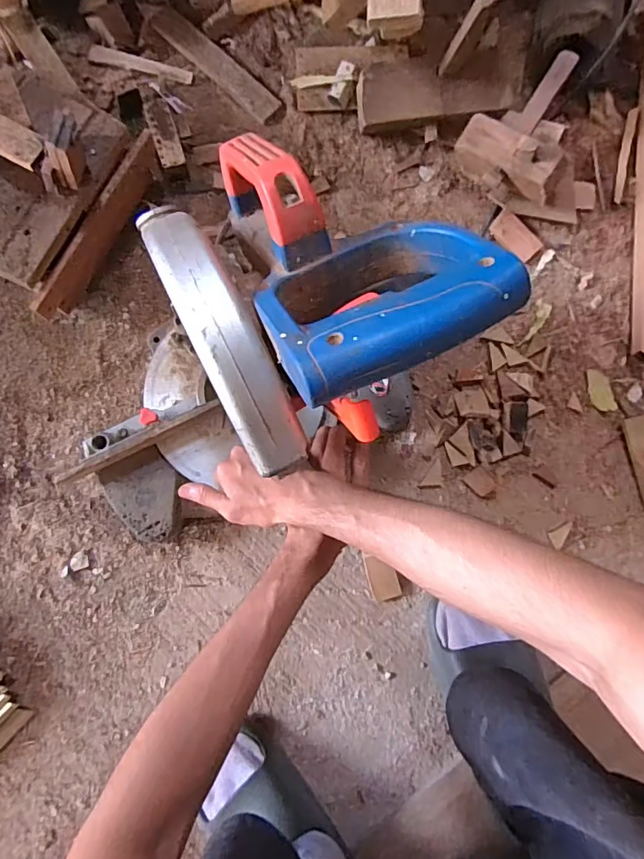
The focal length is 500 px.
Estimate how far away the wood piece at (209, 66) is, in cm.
66.1
